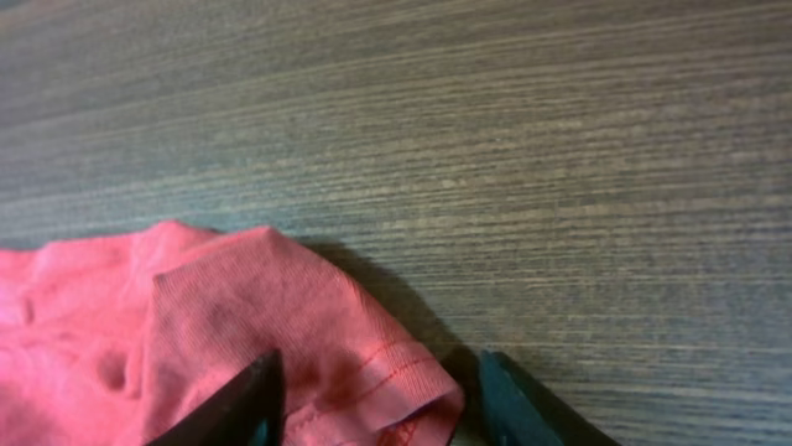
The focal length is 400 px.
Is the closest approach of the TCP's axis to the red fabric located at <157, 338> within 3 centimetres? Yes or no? No
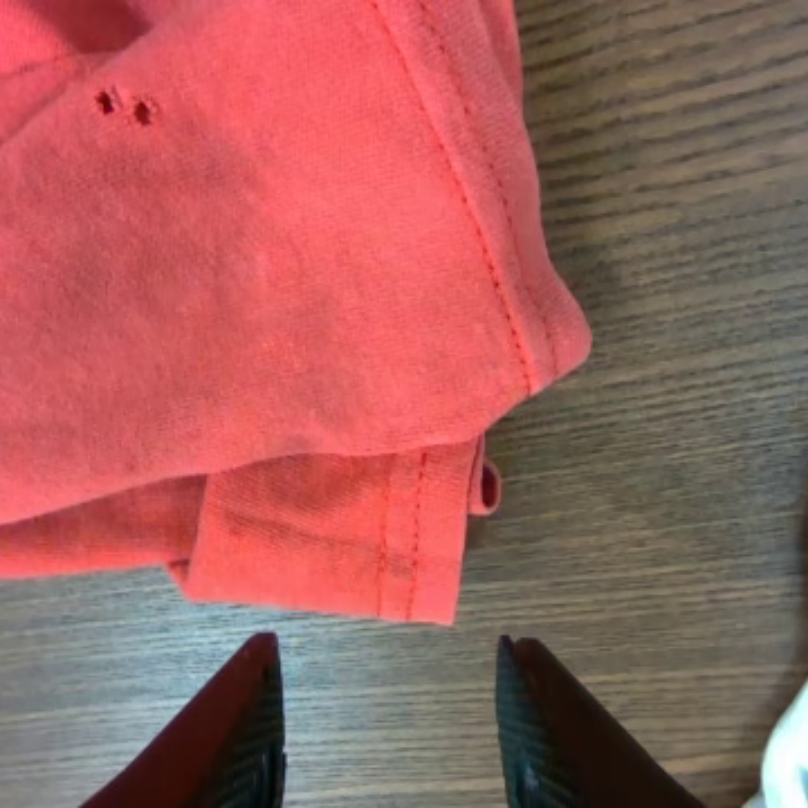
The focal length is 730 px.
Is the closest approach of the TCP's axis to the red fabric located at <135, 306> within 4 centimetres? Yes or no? No
